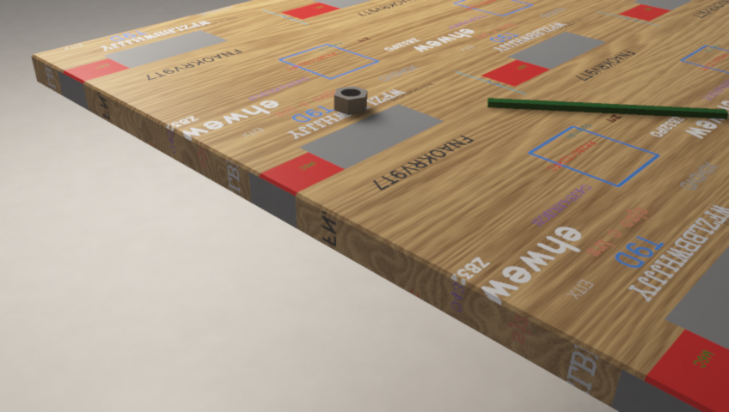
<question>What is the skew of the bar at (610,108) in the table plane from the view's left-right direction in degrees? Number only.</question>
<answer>5</answer>
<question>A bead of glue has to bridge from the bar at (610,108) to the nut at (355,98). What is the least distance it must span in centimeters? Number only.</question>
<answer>10.1</answer>
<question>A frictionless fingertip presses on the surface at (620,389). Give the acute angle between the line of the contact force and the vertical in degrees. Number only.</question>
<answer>90</answer>
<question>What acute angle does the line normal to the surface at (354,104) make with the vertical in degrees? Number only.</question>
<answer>90</answer>
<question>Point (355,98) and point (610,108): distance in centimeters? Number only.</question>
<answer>21.2</answer>
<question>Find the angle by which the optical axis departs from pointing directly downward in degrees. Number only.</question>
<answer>58</answer>
